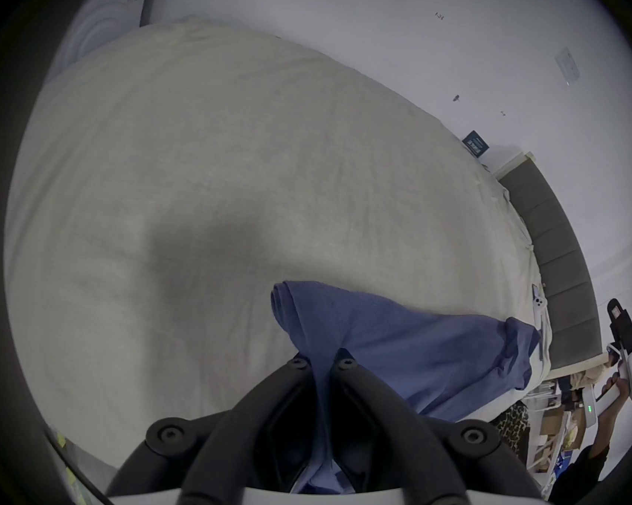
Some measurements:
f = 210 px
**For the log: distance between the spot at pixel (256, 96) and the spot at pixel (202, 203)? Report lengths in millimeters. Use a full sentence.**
The distance from the spot at pixel (256, 96) to the spot at pixel (202, 203) is 236 millimeters.

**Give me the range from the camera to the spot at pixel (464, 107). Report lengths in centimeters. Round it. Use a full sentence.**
The spot at pixel (464, 107) sits 74 centimeters from the camera.

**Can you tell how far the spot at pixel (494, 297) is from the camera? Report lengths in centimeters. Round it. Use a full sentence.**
The depth of the spot at pixel (494, 297) is 37 centimeters.

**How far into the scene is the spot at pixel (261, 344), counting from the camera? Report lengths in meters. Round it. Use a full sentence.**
The spot at pixel (261, 344) is at a depth of 0.16 meters.

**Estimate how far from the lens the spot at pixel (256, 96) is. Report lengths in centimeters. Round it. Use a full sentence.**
The camera is separated from the spot at pixel (256, 96) by 28 centimeters.

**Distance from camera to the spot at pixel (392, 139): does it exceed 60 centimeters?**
nope

